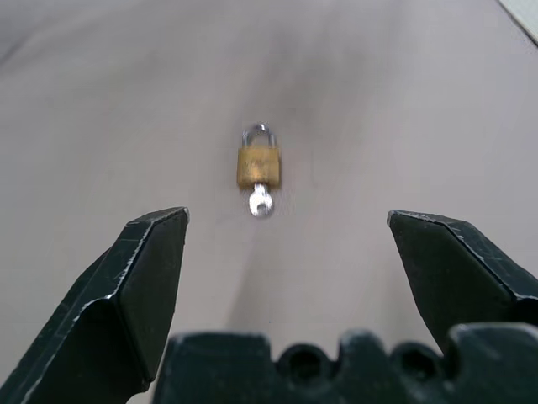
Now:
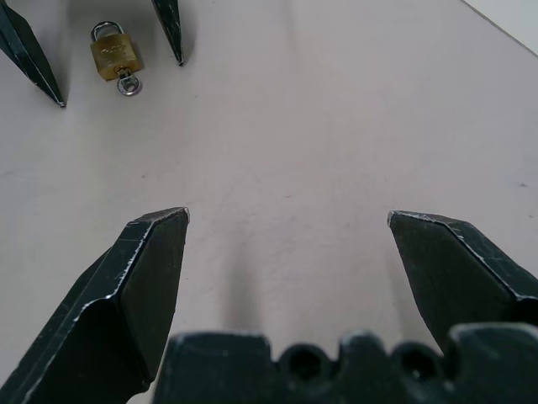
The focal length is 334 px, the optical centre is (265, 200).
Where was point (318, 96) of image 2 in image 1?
hidden
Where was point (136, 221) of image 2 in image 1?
on the gripper
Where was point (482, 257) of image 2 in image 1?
on the gripper
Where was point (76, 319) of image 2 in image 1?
on the gripper
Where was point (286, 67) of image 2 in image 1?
hidden
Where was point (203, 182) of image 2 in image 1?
hidden
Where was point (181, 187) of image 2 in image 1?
hidden
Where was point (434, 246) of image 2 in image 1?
on the gripper
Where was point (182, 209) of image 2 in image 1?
on the gripper
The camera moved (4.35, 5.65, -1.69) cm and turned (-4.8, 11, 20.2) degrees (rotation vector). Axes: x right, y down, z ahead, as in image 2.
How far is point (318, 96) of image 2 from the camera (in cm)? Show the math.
Same point in image 1: hidden, so can't triangulate
Estimated depth: about 18.7 cm
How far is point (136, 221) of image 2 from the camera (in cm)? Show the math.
Same point in image 1: it moves with the camera, so can't triangulate
Estimated depth: about 7.6 cm
